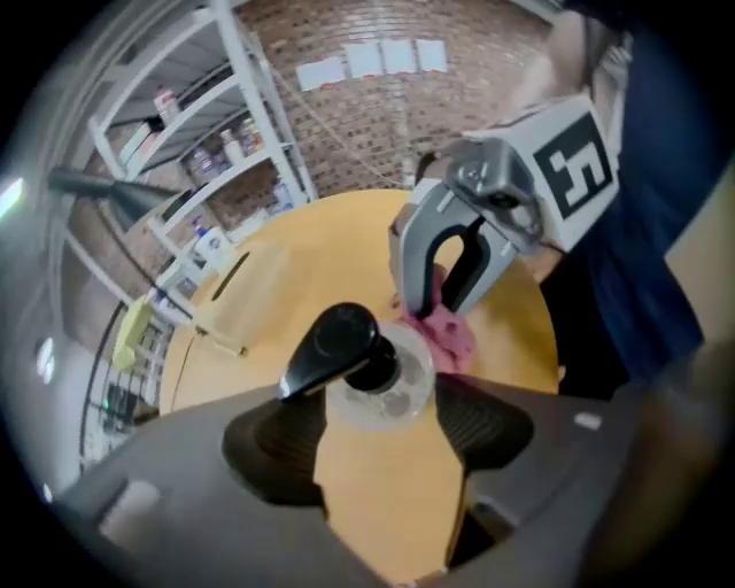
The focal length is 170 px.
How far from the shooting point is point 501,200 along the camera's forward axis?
0.084 m

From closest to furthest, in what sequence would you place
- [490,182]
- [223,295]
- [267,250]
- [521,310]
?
[490,182]
[521,310]
[223,295]
[267,250]

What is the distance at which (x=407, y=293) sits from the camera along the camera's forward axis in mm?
117

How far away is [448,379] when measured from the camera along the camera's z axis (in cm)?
7.8

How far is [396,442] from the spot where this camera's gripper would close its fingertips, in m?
0.106

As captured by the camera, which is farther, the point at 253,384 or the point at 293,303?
the point at 293,303

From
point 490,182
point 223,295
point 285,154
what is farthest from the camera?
point 285,154

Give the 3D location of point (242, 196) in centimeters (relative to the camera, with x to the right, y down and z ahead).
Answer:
(-111.0, -79.8, 114.2)

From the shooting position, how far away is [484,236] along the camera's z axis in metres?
0.101

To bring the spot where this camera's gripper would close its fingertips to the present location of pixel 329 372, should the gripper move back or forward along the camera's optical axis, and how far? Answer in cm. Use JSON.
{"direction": "back", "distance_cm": 5.9}

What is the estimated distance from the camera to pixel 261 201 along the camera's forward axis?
4.023 feet

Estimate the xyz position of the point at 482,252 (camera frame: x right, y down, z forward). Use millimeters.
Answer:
(75, -27, 108)

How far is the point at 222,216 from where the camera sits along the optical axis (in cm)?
117.6

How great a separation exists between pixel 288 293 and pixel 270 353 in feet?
0.389

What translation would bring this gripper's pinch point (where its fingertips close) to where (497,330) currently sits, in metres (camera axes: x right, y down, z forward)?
(0.142, -0.006, 0.073)

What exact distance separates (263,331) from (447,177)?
0.329 m

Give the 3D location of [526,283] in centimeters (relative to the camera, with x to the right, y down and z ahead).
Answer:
(22.2, -1.2, 20.5)

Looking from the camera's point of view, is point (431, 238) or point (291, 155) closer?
point (431, 238)

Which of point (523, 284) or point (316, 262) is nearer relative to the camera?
point (523, 284)

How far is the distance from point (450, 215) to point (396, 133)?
156.6cm

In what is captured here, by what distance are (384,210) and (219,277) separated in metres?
0.422

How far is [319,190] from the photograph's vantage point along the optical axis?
4.226 ft

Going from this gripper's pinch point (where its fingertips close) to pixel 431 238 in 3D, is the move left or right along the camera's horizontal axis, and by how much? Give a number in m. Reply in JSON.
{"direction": "right", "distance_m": 0.027}

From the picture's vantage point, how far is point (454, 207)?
0.093 m

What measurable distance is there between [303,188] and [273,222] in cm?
79.0

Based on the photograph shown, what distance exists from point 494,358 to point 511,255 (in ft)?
0.412

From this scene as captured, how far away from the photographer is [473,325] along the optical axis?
0.194 meters
